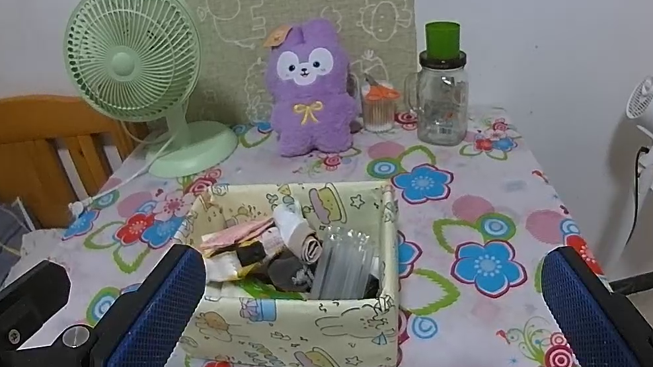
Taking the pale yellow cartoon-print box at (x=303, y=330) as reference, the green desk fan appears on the left side in the photo.
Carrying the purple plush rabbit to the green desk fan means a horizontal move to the left in the frame.
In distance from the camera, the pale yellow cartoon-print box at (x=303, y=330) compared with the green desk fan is closer.
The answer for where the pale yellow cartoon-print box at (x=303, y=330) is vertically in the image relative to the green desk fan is down.
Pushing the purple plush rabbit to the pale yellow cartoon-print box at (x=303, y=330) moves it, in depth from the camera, closer
